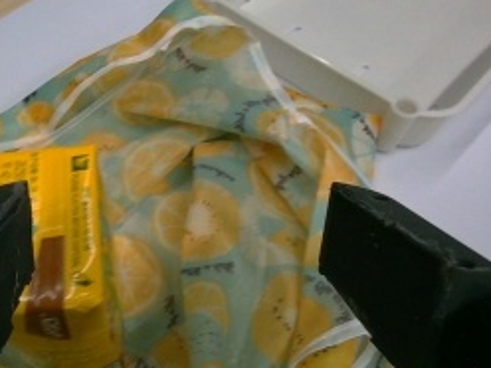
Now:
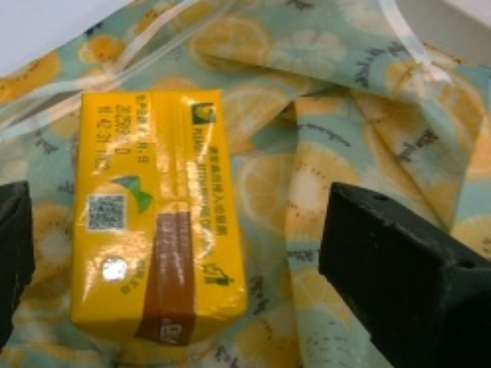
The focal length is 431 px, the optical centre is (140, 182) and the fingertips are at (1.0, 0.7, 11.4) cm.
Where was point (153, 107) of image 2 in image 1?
[43, 161]
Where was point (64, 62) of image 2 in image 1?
[4, 126]
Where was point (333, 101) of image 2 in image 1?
[224, 145]
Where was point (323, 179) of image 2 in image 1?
[212, 208]
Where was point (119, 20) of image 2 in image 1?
[49, 89]
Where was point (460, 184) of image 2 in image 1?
[313, 205]
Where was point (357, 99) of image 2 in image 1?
[244, 142]
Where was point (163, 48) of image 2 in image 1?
[88, 109]
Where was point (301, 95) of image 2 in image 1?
[202, 141]
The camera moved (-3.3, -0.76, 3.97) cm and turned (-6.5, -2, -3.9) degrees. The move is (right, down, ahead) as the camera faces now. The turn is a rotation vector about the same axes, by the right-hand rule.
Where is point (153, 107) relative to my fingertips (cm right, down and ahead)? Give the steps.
In image 1: (43, 161)
Lens distortion: small
Without the rotation = (43, 161) rotated by (6.5, 2, 3.9) degrees = (61, 106)
Disparity in x = 61 - 153 = -92 px
Pixels from centre = 61 - 140 = -79 px
Depth = (focal length * move right - pixels from centre * move ahead) / disparity = (431 * (-3.3) - (-79) * 3.97) / (-92) = (-1422.3 - (-313.63)) / (-92) = -1108.67 / (-92) = 12.1 cm
Right of the camera = (x - centre x) * depth / focal length = (153 - 140) * 12.1 / 431 = 0.4 cm
Down from the camera = (y - centre y) * depth / focal length = (107 - 182) * 12.1 / 431 = -2.1 cm
Offset = (right, down, depth) - fingertips = (0.4, -2.1, 12.1) - (1.0, 0.7, 11.4) = (-0.6, -2.8, 0.7) cm
Between the fingers? no
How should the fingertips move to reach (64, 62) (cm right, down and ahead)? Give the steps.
In image 1: (4, 126)
Lens distortion: small
Without the rotation = (4, 126) rotated by (6.5, 2, 3.9) degrees = (23, 67)
Disparity in x = 23 - 64 = -41 px
Pixels from centre = 23 - 140 = -117 px
Depth = (focal length * move right - pixels from centre * move ahead) / disparity = (431 * (-3.3) - (-117) * 3.97) / (-41) = (-1422.3 - (-464.49)) / (-41) = -957.81 / (-41) = 23.4 cm
Right of the camera = (x - centre x) * depth / focal length = (64 - 140) * 23.4 / 431 = -4.1 cm
Down from the camera = (y - centre y) * depth / focal length = (62 - 182) * 23.4 / 431 = -6.5 cm
Offset = (right, down, depth) - fingertips = (-4.1, -6.5, 23.4) - (1.0, 0.7, 11.4) = (-5.1, -7.2, 12.0) cm
Between the fingers? no
